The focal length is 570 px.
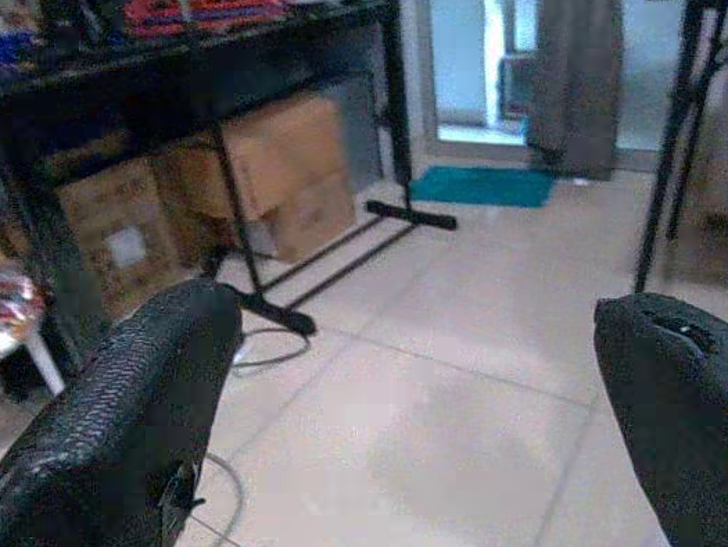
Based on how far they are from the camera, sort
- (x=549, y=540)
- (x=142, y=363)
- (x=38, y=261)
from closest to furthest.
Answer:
(x=142, y=363) < (x=549, y=540) < (x=38, y=261)

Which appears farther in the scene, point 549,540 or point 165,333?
point 549,540

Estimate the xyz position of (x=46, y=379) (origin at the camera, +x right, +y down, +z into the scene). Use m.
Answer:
(-0.668, 0.223, 1.203)

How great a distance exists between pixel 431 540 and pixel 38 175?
93.4cm

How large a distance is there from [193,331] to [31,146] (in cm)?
112.6

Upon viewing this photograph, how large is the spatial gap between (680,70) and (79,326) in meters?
1.210

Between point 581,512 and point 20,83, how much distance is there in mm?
1180

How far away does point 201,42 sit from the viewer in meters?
1.225

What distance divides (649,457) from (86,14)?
59.02 inches

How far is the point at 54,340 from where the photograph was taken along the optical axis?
1.228m

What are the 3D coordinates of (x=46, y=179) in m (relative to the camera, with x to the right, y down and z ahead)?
(-0.588, -0.174, 1.056)

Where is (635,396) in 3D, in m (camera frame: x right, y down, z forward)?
(0.043, 0.019, 0.089)

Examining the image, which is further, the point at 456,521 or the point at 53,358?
the point at 53,358

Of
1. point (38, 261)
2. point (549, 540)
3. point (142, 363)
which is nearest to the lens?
point (142, 363)

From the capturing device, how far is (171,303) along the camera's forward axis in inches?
3.44

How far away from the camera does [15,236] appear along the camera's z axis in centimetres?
108.6

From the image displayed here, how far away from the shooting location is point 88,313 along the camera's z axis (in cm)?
117.5

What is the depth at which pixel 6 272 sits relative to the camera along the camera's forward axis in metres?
1.068

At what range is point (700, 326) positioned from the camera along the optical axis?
78mm

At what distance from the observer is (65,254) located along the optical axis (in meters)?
1.115

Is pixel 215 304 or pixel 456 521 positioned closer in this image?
pixel 215 304

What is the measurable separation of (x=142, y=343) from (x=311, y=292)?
56.73 inches

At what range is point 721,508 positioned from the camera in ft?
0.228
